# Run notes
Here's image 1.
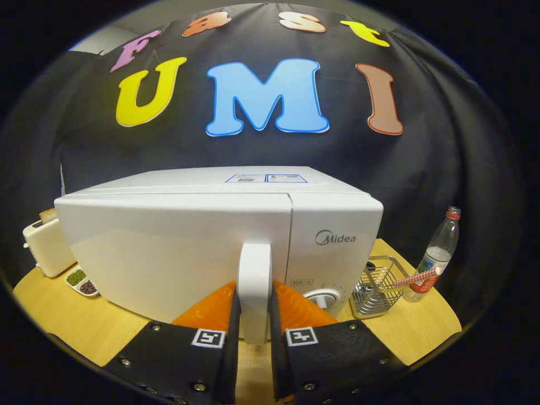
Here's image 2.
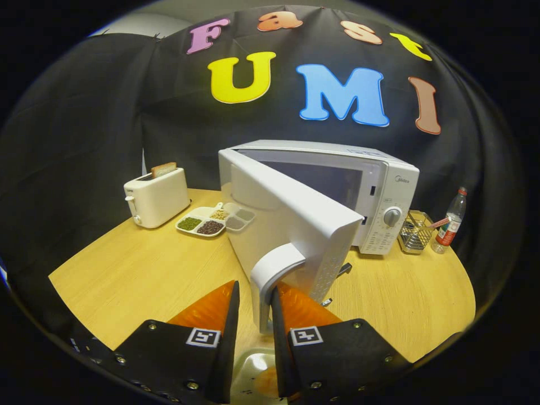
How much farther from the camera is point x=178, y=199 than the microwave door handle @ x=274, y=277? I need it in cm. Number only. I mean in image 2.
45.6
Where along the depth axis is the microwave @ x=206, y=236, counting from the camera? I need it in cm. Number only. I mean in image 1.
11.7
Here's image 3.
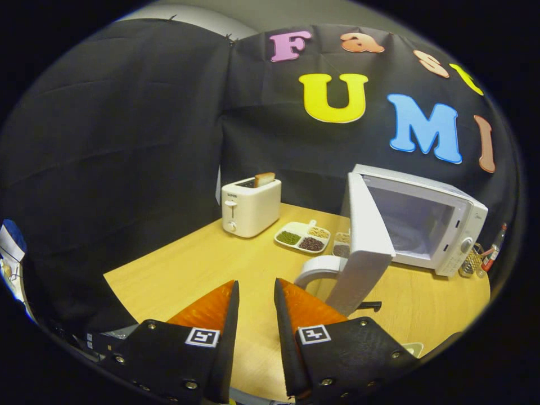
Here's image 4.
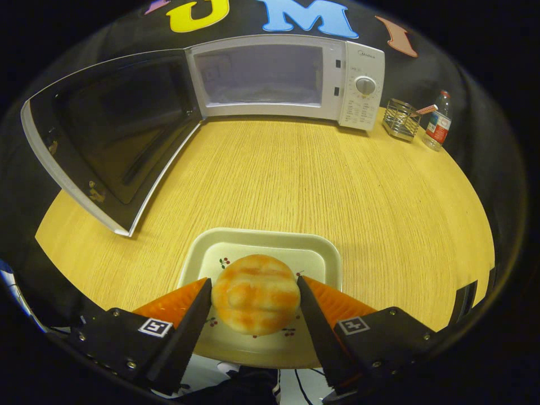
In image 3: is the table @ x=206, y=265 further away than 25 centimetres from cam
yep
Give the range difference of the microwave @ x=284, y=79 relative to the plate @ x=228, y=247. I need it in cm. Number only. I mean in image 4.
11.0
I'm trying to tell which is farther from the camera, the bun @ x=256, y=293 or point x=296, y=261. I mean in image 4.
point x=296, y=261
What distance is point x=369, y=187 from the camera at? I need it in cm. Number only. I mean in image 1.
47.6
